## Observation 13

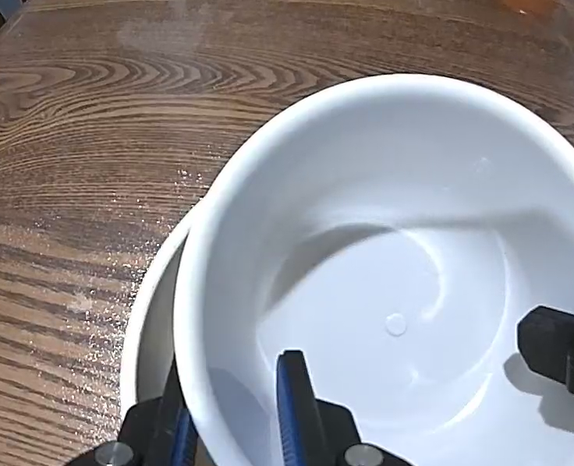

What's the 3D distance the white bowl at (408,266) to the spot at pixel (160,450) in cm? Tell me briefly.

Somewhere around 9.6 centimeters.

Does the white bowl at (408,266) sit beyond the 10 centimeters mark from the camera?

Yes.

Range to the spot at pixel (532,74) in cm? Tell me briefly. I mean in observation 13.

Roughly 27.1 centimeters from the viewpoint.

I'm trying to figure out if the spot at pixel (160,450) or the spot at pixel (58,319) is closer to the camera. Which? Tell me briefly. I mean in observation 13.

The spot at pixel (160,450) is nearer the lens.

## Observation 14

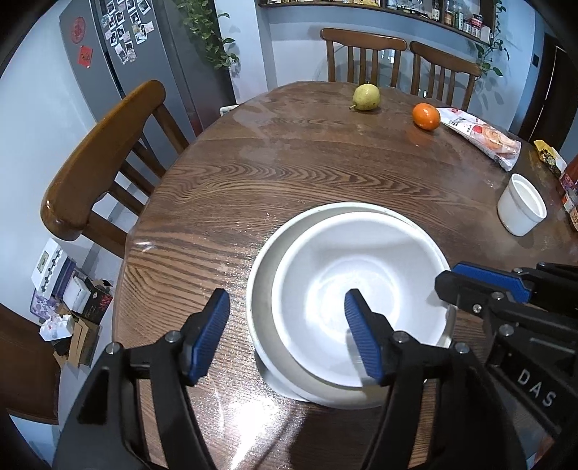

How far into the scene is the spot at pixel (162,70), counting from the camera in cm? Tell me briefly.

Estimated at 67.0 centimeters.

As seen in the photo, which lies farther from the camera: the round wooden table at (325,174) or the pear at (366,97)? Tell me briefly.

The pear is further away.

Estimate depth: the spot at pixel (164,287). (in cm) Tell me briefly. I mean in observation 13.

12.1 centimeters, roughly.

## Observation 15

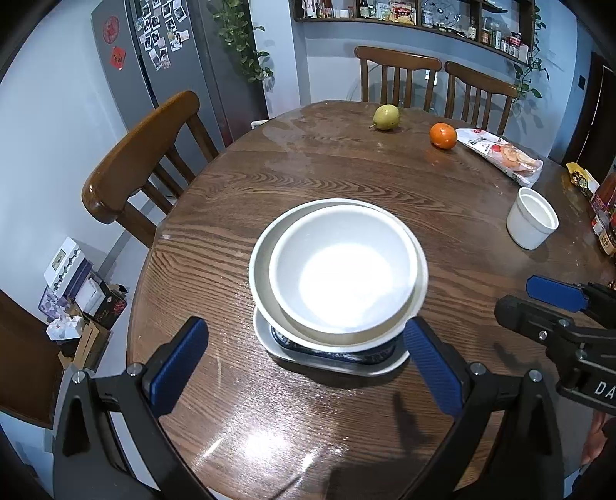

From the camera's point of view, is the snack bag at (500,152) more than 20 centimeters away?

Yes.

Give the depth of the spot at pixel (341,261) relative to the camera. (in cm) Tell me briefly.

22.2 centimeters.

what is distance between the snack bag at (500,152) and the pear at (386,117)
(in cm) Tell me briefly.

It comes to 25.8 centimeters.

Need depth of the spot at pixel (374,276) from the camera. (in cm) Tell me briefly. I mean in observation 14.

Depth: 16.6 centimeters.

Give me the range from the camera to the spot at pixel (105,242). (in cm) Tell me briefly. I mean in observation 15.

The depth is 120.3 centimeters.

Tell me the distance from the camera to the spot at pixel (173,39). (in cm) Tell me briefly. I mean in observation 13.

Roughly 28.8 centimeters from the viewpoint.

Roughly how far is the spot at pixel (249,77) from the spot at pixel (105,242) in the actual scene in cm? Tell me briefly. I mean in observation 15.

Roughly 144.0 centimeters in a straight line.

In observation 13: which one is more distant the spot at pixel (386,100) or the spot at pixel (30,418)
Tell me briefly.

It's the spot at pixel (30,418).

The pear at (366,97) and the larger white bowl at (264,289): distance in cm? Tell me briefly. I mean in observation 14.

Approximately 40.9 centimeters.

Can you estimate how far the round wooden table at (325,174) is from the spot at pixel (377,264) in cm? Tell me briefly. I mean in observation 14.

Just about 16.1 centimeters.

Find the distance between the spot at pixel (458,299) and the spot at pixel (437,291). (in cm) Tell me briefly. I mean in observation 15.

That's roughly 2.7 centimeters.

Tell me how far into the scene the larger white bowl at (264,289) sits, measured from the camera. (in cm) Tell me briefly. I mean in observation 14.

About 13.7 centimeters from the camera.

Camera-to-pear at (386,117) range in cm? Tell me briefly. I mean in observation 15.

Its depth is about 41.5 centimeters.

